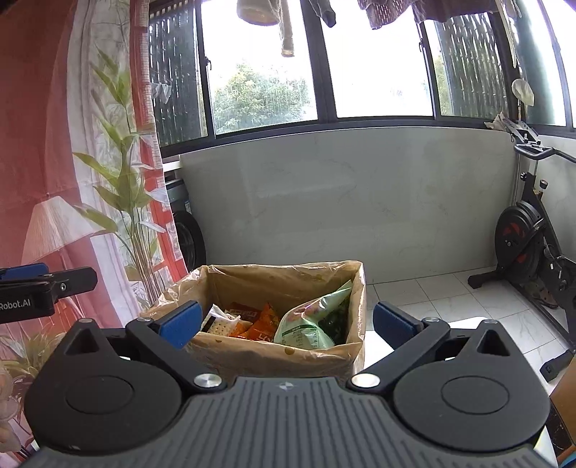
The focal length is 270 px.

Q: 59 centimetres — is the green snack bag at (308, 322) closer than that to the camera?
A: Yes
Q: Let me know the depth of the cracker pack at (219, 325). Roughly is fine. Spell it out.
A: Forty-one centimetres
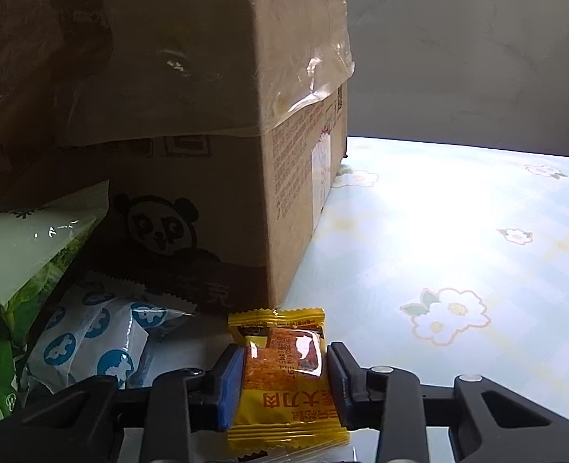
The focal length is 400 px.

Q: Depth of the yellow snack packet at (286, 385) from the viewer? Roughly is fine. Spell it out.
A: Twelve centimetres
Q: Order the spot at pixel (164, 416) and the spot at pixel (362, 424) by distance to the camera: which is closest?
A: The spot at pixel (164, 416)
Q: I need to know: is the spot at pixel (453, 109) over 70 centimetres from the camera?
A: Yes
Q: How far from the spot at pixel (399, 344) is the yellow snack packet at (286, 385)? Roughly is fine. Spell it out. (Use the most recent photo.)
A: Eight centimetres
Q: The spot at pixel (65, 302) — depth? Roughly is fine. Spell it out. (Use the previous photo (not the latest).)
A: Forty-seven centimetres
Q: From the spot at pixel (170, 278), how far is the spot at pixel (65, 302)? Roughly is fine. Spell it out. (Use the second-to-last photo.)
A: Forty-five centimetres
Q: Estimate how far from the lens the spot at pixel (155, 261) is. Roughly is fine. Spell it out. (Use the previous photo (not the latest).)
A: Eighty-four centimetres
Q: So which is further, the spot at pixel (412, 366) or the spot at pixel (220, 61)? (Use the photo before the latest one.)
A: The spot at pixel (220, 61)
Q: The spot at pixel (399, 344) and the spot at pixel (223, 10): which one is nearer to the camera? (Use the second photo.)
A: The spot at pixel (223, 10)
